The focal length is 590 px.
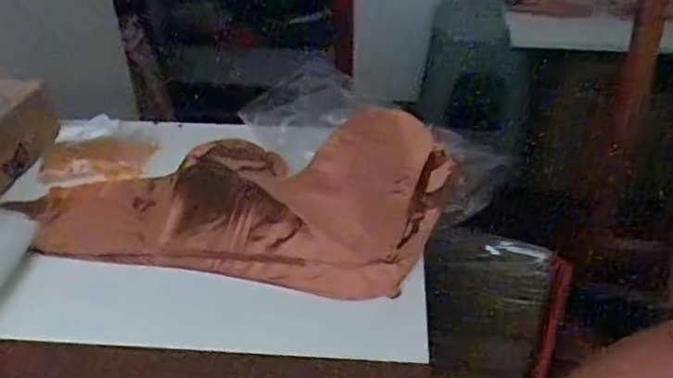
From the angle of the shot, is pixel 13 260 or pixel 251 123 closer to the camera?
pixel 13 260

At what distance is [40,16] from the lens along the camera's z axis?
75.0 cm

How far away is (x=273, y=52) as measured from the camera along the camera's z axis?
0.64 metres

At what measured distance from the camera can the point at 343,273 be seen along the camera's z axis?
53.1 centimetres

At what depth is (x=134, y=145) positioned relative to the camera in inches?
25.59

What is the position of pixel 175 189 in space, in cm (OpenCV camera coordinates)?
(-17.3, 0.0, 63.5)

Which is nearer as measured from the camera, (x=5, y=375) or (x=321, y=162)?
(x=5, y=375)

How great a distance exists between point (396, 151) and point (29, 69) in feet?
1.70

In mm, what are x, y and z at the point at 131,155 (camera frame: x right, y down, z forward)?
(-222, -37, 638)

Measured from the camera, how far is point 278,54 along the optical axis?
25.14 inches

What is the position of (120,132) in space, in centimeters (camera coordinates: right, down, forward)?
(-24.7, -6.5, 67.5)

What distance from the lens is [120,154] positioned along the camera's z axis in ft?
2.09

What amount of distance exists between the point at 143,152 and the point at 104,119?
0.318 ft

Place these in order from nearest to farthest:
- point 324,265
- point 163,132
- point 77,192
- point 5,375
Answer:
point 5,375, point 324,265, point 77,192, point 163,132

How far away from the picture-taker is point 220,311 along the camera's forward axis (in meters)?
0.54

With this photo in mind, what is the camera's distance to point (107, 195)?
61.6 centimetres

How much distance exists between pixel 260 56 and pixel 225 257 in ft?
0.78

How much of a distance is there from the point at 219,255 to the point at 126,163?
0.569 ft

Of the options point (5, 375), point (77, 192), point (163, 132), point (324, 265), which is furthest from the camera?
point (163, 132)

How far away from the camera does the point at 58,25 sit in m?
0.75

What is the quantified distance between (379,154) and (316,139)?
13.2 cm

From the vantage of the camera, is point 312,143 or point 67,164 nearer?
point 67,164

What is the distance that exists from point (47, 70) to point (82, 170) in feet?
0.84
